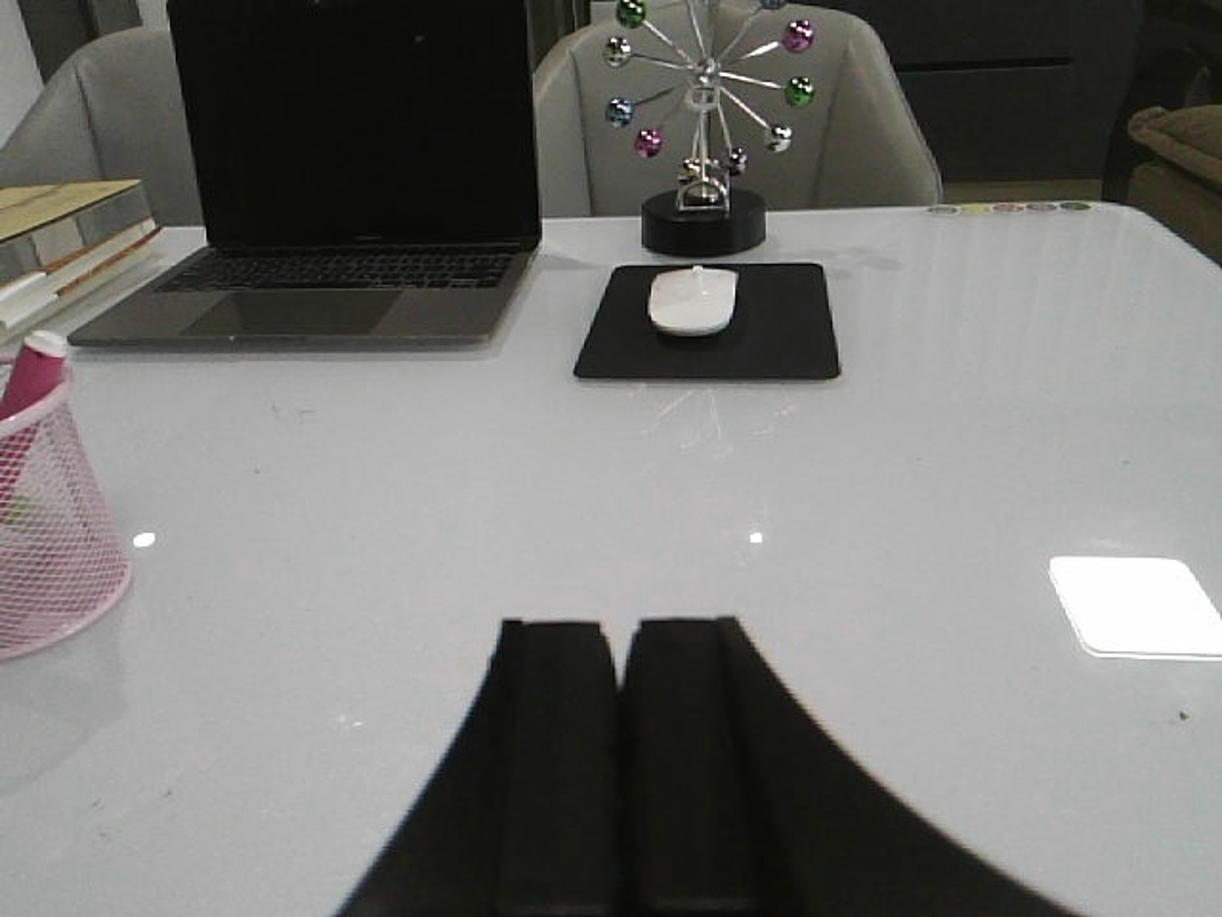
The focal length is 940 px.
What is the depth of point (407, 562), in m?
0.424
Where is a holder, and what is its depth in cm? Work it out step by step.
Position in the image: (56, 558)
Edges: (65, 381), (65, 635)
Apparent size = 635 - 381 = 254 px
Real size ~ 10.5 cm
Distance from the camera = focal length * real size / apparent size = 940 * 10.5 / 254 = 38.9 cm
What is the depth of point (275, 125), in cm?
79.5
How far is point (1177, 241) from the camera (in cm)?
73.3
